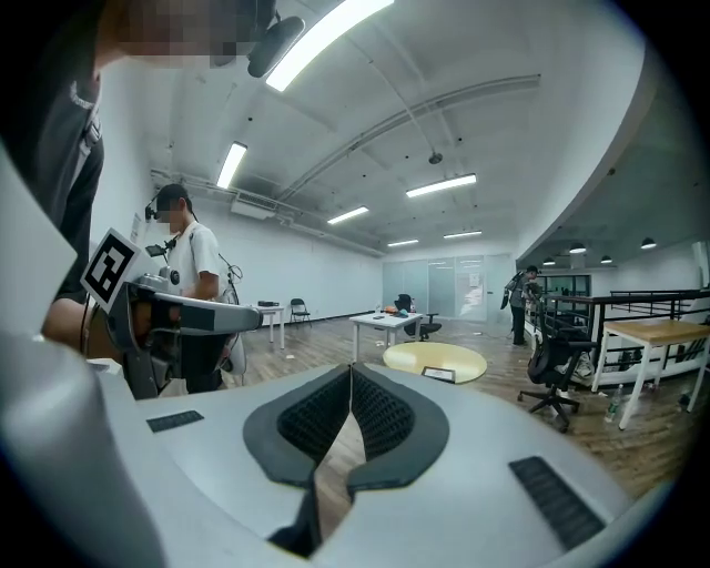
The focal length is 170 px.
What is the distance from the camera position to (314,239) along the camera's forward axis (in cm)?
538.8

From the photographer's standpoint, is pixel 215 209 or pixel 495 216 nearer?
pixel 215 209

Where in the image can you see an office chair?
[553,373]

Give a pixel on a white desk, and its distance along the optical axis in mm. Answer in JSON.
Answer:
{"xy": [382, 323], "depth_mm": 1736}

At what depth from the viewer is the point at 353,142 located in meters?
2.170

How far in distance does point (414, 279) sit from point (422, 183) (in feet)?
13.639

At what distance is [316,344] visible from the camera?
3181 millimetres

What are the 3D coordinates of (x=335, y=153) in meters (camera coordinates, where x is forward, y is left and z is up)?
(2.432, 0.297, 2.167)

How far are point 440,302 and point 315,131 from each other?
21.569 ft

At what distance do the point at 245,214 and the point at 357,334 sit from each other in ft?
12.669

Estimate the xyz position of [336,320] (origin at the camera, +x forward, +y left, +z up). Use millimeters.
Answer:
(5749, 575, -1367)

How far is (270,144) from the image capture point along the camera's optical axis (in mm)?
2182

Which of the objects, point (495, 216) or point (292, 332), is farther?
point (495, 216)

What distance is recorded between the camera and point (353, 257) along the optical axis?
21.859ft

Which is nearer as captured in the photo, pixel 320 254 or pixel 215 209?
pixel 215 209

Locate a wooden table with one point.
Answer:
(653, 332)

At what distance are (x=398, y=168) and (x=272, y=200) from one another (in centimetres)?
285.4

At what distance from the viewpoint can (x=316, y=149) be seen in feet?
7.967

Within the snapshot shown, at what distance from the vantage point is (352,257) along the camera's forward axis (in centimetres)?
660.6

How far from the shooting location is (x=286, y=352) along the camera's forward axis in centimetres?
265.0
